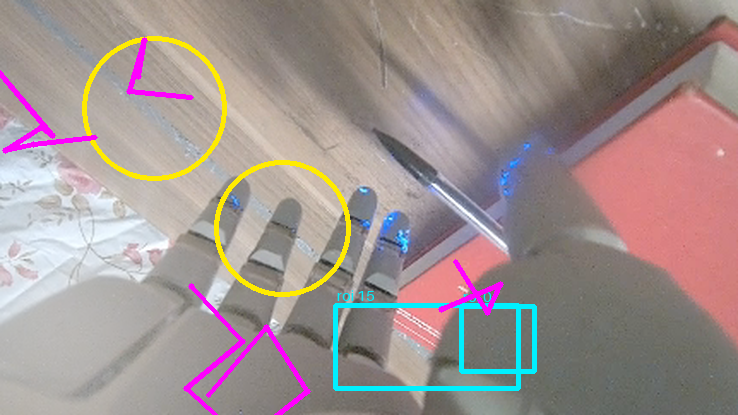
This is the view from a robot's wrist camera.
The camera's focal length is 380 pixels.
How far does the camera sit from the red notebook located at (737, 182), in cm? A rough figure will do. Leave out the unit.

13

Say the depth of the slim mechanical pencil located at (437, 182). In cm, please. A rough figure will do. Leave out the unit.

16

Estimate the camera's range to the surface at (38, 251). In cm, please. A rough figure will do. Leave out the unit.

43

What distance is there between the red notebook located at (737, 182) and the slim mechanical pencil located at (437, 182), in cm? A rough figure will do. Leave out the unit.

9

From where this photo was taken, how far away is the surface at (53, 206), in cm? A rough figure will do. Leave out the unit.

45

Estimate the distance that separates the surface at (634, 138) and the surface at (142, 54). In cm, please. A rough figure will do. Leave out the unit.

27

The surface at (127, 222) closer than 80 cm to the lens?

yes

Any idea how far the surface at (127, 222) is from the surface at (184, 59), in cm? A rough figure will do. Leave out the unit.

35

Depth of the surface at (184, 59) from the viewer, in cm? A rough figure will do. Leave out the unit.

24

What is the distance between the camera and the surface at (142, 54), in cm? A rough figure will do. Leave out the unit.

25

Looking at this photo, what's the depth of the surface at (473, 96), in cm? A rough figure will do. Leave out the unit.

18

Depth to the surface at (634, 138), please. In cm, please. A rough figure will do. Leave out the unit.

13

